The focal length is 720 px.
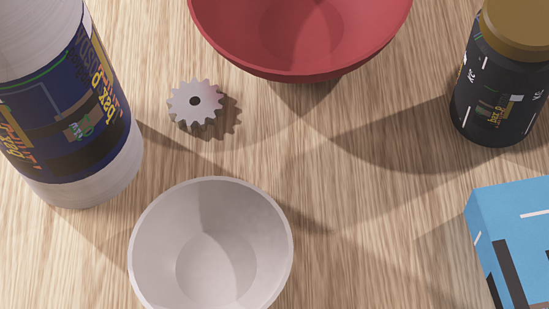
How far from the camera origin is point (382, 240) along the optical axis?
18.96 inches

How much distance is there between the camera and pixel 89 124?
432 mm

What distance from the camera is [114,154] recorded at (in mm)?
475

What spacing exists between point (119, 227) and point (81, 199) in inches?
1.28

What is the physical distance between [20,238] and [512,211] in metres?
0.33

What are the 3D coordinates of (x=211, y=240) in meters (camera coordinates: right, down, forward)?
(-0.043, 0.058, 0.484)

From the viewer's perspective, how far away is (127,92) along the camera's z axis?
550mm

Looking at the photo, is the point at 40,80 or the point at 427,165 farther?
the point at 427,165

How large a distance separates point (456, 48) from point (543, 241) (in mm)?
179

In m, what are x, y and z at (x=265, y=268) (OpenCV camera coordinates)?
(-0.006, 0.074, 0.468)

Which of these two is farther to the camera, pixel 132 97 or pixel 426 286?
pixel 132 97

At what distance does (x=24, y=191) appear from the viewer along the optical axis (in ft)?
1.69

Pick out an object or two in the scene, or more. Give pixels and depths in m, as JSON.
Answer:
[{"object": "gear", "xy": [197, 113], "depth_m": 0.526}, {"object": "bowl", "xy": [211, 247], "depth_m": 0.481}]

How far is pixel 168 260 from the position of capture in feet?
1.56

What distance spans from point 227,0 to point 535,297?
1.026ft

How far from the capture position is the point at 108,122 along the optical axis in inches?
17.73

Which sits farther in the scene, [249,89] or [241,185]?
[249,89]

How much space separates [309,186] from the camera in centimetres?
50.4
